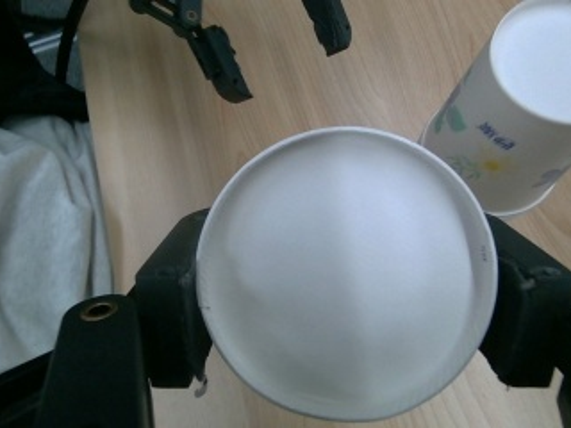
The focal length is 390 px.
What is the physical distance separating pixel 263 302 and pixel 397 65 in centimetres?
31.6

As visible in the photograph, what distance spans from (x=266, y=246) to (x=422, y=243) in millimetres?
31

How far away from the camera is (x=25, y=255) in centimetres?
28.9

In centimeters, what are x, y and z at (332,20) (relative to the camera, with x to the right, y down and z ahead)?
(2.9, -11.8, 23.4)

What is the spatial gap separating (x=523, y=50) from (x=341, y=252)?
0.392 ft

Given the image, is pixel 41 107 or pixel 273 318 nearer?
pixel 273 318

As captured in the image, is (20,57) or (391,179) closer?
(391,179)

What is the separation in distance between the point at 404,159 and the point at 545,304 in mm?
36

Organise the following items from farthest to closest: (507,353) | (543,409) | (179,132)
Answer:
1. (179,132)
2. (543,409)
3. (507,353)

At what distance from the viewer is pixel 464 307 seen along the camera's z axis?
7.4cm

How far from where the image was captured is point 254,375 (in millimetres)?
76

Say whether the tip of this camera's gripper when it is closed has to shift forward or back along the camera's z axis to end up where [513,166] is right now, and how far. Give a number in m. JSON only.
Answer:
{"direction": "forward", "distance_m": 0.046}

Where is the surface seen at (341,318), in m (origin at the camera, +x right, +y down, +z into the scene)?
(0.011, 0.021, 0.076)

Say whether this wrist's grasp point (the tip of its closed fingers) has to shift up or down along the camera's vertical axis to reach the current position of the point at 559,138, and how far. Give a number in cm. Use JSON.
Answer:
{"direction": "up", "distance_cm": 3.4}

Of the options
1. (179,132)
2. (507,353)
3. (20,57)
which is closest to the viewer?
(507,353)

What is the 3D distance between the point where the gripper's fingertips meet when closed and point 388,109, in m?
0.246

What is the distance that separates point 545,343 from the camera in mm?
69

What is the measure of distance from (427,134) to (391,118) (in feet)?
0.423

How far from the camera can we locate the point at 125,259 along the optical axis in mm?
325

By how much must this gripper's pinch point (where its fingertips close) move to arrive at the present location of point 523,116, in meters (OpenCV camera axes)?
(0.072, -0.042, 0.024)

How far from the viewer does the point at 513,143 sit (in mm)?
148

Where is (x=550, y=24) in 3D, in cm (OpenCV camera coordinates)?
(10.0, -7.2, 14.0)

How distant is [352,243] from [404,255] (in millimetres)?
10

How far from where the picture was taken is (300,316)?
0.077m

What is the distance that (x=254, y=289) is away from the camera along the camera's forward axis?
78 mm

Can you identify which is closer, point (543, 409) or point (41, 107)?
point (543, 409)

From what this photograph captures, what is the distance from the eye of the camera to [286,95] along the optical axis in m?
0.344
